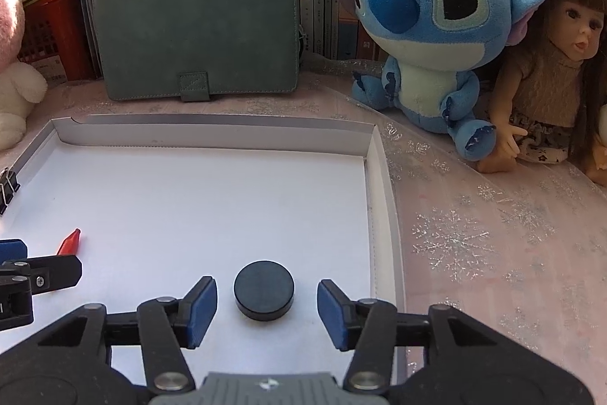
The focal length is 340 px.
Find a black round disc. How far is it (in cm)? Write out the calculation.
Location: (263, 285)
Edge pixels: (263, 261), (263, 321)
Size in the image = 321 − 261 = 60 px
Physical size ≈ 3.4 cm
Depth = focal length × physical size ÷ size in the image = 340 × 3.4 ÷ 60 = 19.3 cm
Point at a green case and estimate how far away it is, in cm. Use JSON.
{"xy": [193, 28], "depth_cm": 28.8}
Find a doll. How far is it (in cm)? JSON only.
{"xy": [533, 109], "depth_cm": 24.7}
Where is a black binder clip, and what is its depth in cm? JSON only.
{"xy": [3, 186], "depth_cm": 21.4}
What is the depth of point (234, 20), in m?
0.28
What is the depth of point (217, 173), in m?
0.25
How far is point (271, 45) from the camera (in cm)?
29.4
